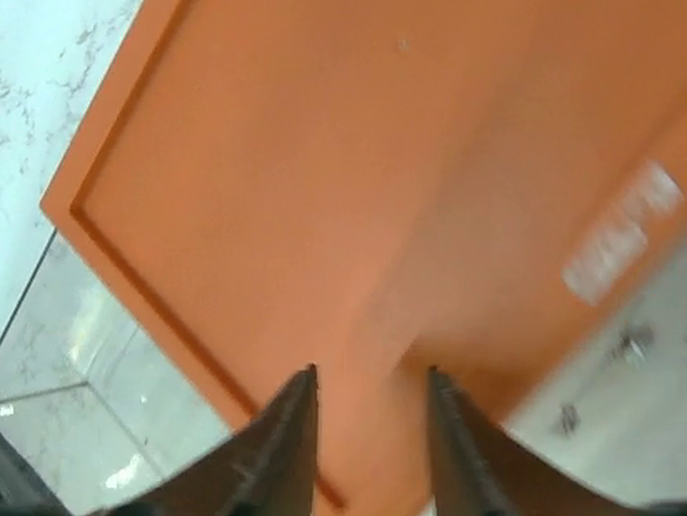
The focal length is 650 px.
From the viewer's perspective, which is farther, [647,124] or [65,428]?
[65,428]

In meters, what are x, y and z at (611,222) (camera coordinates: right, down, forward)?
(0.059, -0.008, 0.140)

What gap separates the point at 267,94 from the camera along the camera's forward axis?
18.9cm

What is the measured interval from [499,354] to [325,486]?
0.207ft

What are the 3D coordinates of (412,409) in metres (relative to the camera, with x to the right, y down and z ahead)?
(0.018, 0.039, 0.166)

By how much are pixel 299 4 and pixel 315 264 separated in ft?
0.23

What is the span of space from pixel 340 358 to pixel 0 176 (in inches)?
15.48

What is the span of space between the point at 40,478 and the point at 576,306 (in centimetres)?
43.8

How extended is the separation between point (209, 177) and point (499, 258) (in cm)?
9.1

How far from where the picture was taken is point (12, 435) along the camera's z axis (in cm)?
47.6

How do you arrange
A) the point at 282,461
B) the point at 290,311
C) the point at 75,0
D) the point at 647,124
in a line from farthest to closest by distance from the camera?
the point at 75,0
the point at 290,311
the point at 647,124
the point at 282,461

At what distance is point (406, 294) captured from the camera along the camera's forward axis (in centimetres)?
16.8

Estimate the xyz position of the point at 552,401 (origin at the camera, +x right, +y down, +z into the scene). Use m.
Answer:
(0.096, 0.065, 0.289)

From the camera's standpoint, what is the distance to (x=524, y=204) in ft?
0.50

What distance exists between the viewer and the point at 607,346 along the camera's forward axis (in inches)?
10.93

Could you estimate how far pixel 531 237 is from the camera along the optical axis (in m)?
0.15

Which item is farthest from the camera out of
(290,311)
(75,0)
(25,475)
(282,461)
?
(25,475)

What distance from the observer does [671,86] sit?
0.14 m

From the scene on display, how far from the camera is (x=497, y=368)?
0.506 feet

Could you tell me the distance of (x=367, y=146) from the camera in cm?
17.4

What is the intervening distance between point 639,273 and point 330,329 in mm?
80

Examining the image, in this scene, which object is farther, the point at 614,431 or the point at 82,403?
the point at 82,403

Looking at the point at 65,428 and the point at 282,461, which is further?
the point at 65,428
